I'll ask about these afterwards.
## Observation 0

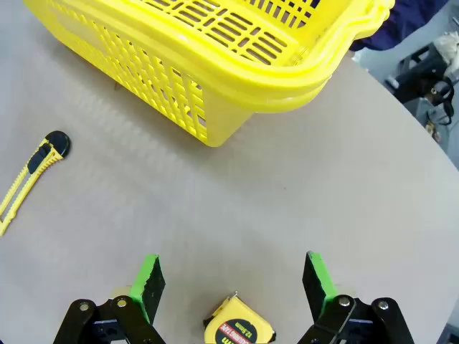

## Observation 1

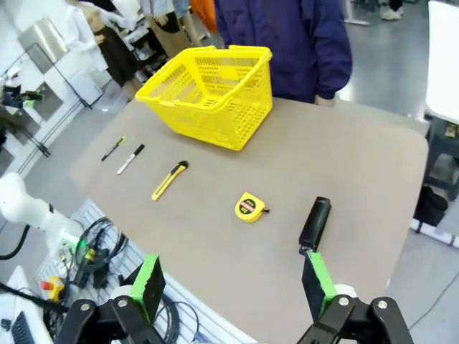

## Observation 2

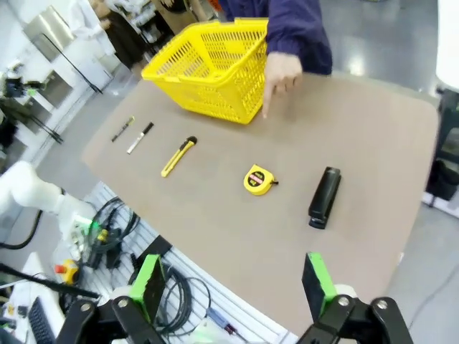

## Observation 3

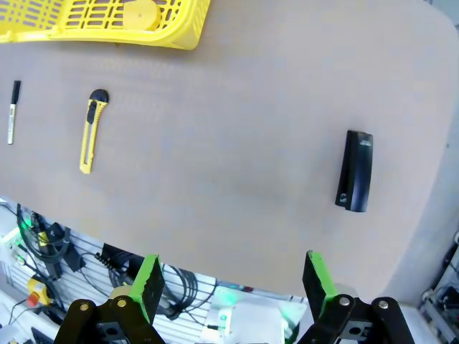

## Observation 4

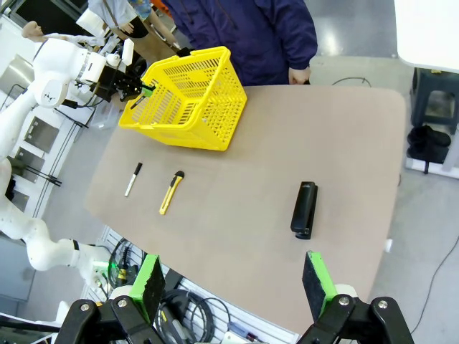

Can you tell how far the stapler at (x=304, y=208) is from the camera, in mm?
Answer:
Roughly 502 millimeters
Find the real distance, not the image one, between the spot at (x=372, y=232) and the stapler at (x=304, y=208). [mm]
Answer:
Roughly 148 millimeters
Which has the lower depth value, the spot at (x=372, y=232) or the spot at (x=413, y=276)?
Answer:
The spot at (x=372, y=232)
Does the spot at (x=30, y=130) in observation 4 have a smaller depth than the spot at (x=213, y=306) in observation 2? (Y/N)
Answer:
N
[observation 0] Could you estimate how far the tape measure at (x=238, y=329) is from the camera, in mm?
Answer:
Roughly 212 millimeters
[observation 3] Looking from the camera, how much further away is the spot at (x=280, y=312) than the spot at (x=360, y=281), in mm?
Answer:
Roughly 174 millimeters
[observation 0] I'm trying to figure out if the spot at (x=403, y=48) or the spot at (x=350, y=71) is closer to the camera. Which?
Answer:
The spot at (x=350, y=71)
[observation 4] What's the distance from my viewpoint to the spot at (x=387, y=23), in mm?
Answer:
Roughly 1634 millimeters
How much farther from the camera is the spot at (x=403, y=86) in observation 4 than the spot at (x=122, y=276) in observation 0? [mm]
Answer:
1172 millimeters
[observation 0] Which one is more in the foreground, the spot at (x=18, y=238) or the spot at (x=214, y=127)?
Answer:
The spot at (x=214, y=127)
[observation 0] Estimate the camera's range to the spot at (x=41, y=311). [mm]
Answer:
Roughly 204 millimeters
